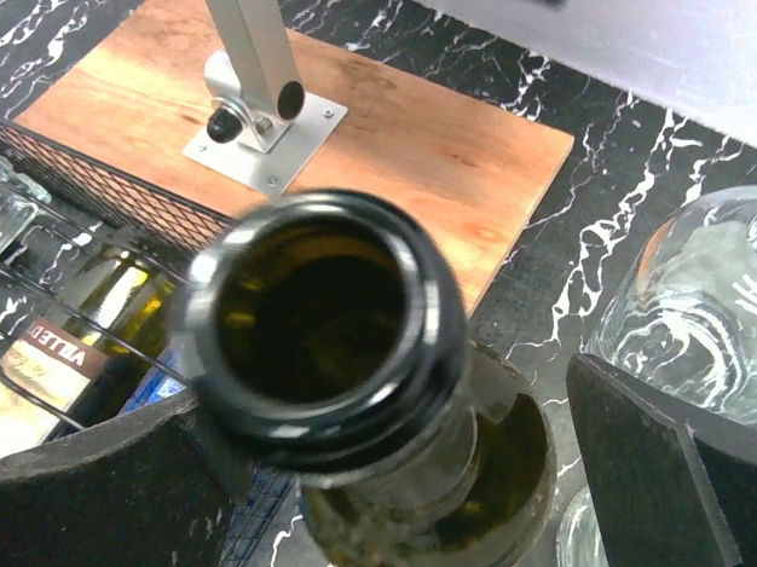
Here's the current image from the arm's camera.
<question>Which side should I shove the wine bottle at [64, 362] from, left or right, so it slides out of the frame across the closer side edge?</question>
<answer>right</answer>
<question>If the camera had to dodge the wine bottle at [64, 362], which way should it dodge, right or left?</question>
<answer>right</answer>
